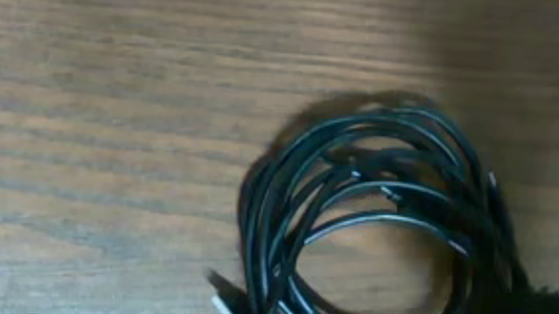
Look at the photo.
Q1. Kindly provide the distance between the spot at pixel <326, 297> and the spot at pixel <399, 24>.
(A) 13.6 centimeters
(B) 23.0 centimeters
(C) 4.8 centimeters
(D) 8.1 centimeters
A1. A

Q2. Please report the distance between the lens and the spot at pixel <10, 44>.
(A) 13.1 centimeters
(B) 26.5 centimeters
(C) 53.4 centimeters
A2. B

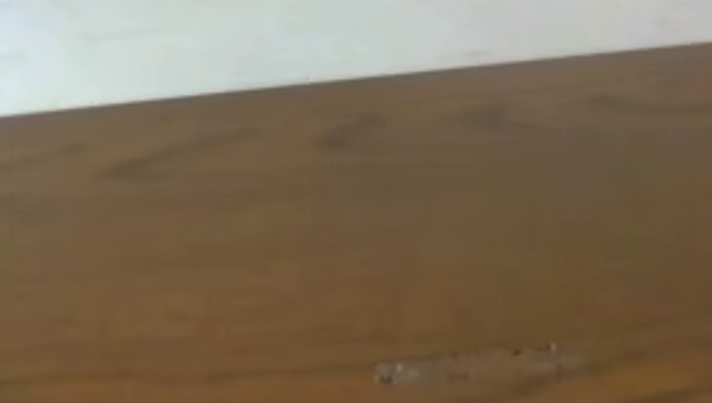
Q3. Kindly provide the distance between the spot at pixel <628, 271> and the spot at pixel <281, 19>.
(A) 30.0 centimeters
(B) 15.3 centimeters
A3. A

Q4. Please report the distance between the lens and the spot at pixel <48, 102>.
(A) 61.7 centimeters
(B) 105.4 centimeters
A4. A

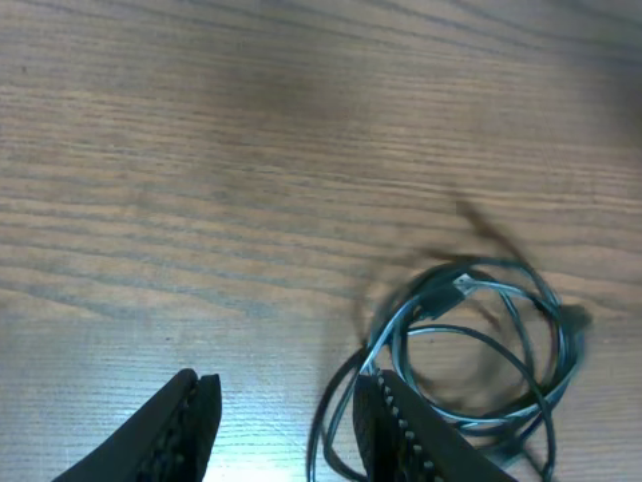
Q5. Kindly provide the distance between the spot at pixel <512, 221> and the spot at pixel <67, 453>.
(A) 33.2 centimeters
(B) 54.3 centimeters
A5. A

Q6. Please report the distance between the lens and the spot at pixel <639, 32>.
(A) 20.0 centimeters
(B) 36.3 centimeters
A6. B

